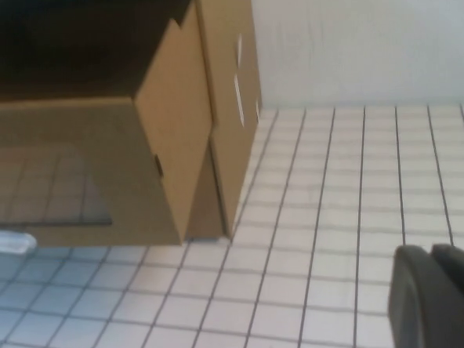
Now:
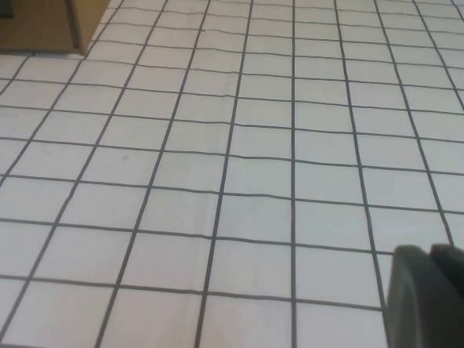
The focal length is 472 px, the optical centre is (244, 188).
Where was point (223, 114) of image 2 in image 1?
[347, 301]
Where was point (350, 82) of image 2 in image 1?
hidden
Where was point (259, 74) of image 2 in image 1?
[374, 255]
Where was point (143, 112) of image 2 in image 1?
[280, 299]
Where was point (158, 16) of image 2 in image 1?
[283, 195]
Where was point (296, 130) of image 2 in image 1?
hidden
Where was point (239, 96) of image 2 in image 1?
[359, 281]
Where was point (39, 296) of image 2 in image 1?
out of view
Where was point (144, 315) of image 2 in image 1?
out of view
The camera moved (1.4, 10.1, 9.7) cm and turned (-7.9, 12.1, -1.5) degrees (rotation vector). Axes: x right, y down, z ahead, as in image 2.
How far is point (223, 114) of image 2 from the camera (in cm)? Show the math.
Match in image 1: (347, 301)
Lens distortion: small
With the camera's turn undone = (347, 301) rotated by (7.9, -12.1, 1.5) degrees = (242, 233)
Shift in y = 233 - 114 = 119 px
Pixels from centre = 233 - 188 = 45 px
Depth = (focal length · move down - pixels from centre · move ahead) / shift = (472 · 10.1 - 45 · 9.7) / 119 = (4767.2 - 436.5) / 119 = 4330.7 / 119 = 36.4 cm
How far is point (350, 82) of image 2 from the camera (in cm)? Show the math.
Match in image 1: hidden, so can't triangulate
Depth by eye ≈ 41.0 cm
